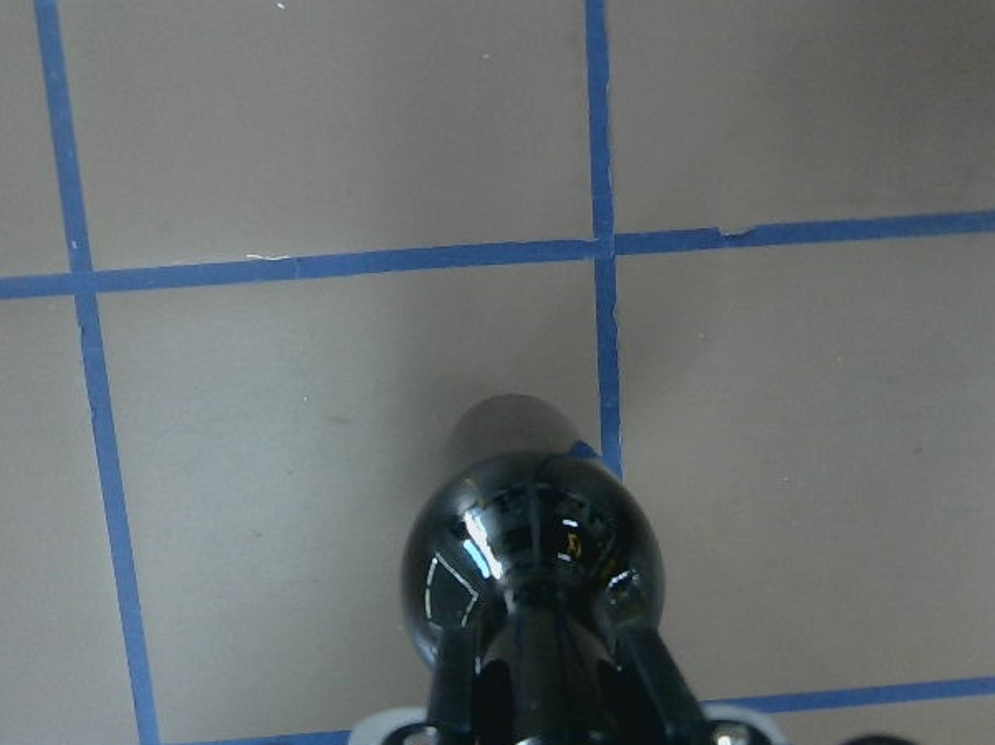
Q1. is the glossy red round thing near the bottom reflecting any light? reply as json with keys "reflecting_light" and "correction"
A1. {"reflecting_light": true, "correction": "the round thing is black, not red"}

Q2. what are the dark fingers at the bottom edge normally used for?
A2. gripping and holding things

Q3. I need to line up with the spot at <527, 548>. How far sideways?
A3. Probably 0.3 centimeters to the left.

Q4. Distance from the jaw tips to the spot at <527, 548> along the approach axis?
A4. About 3.0 centimeters along the axis.

Q5. Seen from my wrist camera, is the spot at <527, 548> above or below my line, and how far?
A5. 1.8 centimeters up.

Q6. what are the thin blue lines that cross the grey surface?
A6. strips of tape

